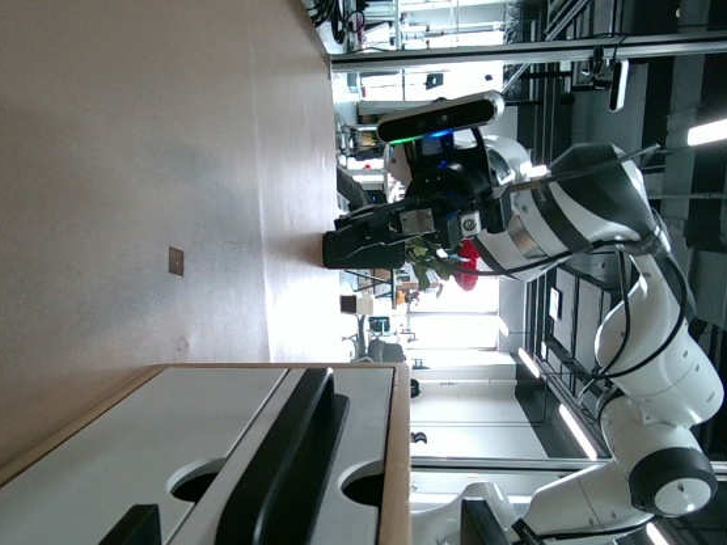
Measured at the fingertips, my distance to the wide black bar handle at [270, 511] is 14 millimeters.
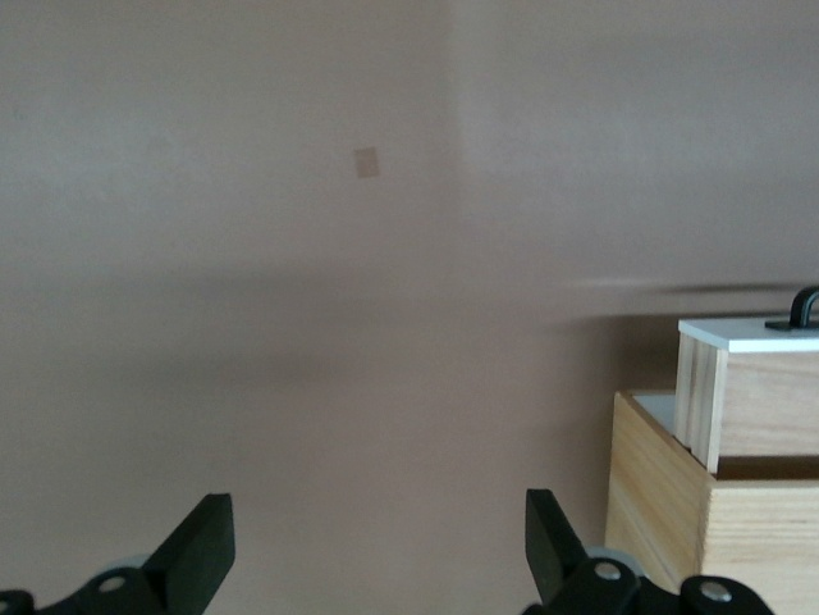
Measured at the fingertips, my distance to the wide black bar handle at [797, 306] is 395 millimeters.
